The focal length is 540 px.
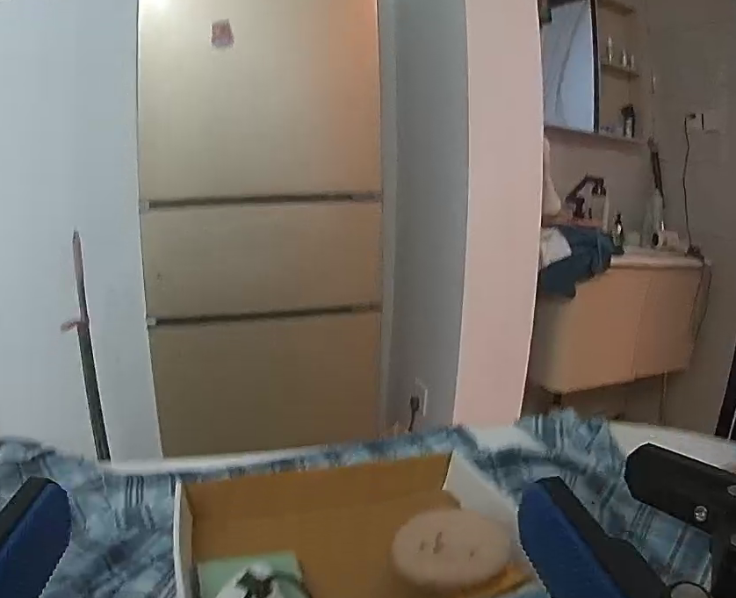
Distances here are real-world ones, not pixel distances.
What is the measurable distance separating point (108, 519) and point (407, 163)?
1.452m

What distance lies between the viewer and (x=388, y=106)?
1692 mm

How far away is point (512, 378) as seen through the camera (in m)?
1.512

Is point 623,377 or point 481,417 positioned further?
point 623,377

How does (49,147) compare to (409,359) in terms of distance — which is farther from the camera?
(409,359)

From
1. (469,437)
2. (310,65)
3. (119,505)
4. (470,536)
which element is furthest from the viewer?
(310,65)

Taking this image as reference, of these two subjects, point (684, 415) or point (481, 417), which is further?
point (684, 415)

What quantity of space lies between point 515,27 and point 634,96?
39.86 inches

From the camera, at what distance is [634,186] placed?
2046 millimetres

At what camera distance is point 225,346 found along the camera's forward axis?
3.726 feet

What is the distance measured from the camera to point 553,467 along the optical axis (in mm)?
449

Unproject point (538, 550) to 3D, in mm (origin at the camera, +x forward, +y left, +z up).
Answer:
(103, -38, -53)

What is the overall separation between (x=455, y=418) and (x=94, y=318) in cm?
111.2

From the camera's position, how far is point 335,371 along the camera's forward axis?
1.229 metres

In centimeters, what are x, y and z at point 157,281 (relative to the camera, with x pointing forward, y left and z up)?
(106.4, 43.5, 3.9)

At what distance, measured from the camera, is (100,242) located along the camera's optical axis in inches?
57.45

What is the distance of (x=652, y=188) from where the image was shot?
6.805ft

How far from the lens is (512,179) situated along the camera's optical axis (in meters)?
1.373

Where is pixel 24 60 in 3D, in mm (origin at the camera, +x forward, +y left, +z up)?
(1258, 995, 738)

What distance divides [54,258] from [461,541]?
149.6 centimetres

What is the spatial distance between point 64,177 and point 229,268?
721 millimetres

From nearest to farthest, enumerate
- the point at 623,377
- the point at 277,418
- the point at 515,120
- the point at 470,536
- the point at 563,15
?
the point at 470,536, the point at 277,418, the point at 515,120, the point at 623,377, the point at 563,15

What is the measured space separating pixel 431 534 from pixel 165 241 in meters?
0.883
